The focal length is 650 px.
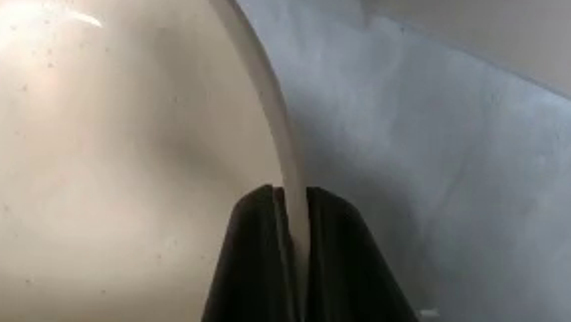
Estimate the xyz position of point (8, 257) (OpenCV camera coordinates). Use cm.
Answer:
(-8.1, 2.8, 18.3)

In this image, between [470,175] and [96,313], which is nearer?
[96,313]

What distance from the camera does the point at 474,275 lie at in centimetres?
62.5

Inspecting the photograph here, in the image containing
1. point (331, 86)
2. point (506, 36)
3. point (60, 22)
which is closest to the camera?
point (60, 22)

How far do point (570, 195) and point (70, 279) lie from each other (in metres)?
0.540

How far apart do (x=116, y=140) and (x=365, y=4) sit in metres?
0.334

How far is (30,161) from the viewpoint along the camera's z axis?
0.184 m

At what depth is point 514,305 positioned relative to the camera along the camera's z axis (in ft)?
2.027

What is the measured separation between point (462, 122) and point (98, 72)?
0.510 metres

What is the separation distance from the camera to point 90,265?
18.1 centimetres

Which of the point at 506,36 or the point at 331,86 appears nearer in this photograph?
the point at 506,36

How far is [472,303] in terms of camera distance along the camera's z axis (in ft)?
2.047

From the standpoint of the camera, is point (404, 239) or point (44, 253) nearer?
point (44, 253)

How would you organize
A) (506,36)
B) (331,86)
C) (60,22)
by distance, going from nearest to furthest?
(60,22)
(506,36)
(331,86)

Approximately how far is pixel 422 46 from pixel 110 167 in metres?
0.510

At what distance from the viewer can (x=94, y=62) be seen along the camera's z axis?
0.563 ft

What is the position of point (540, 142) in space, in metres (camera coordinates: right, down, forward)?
(0.234, -0.016, 0.622)

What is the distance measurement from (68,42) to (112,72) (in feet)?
0.046

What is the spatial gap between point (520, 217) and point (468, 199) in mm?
49

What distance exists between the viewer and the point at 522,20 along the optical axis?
501 mm

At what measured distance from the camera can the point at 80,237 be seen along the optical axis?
0.183 m

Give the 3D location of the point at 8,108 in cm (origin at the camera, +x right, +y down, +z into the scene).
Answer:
(-7.8, -1.5, 18.2)

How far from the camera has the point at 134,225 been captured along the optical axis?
0.585 ft
